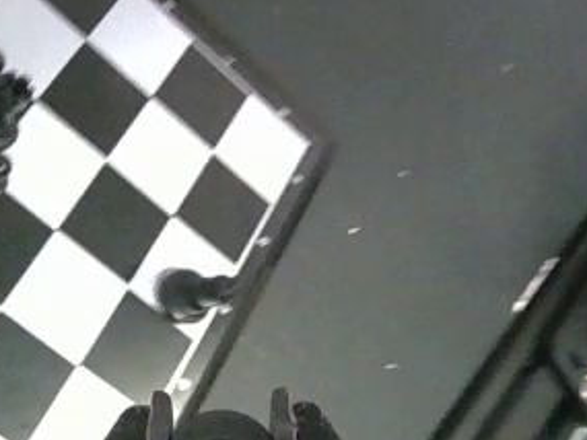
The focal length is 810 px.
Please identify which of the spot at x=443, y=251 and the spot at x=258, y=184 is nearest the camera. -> the spot at x=258, y=184
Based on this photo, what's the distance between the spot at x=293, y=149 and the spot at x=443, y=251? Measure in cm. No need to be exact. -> 11 cm
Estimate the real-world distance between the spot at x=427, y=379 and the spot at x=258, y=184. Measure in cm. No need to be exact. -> 13 cm
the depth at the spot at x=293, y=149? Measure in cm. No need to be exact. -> 33 cm
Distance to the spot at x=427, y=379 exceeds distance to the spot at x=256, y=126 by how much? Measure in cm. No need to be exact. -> 5 cm
